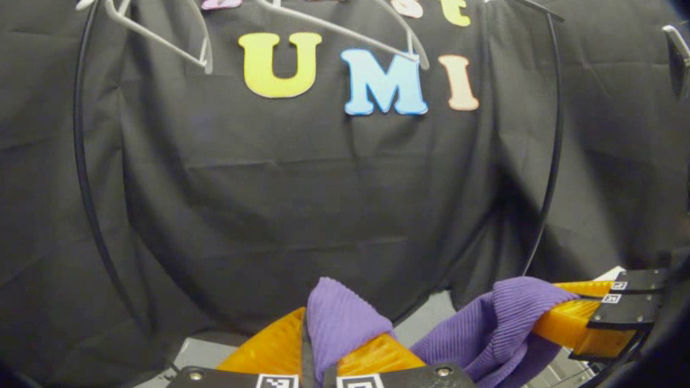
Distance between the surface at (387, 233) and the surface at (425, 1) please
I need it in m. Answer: 1.126 m
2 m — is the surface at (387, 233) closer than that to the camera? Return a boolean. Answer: True
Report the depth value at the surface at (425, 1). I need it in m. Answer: 0.830 m
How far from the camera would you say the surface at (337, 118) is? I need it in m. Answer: 0.916 m
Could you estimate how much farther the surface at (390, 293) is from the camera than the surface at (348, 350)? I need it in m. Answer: 1.196 m
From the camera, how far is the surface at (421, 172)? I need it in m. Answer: 1.064 m
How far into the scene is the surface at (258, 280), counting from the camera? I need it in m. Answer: 1.064 m
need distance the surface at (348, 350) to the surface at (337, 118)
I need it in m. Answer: 0.904 m
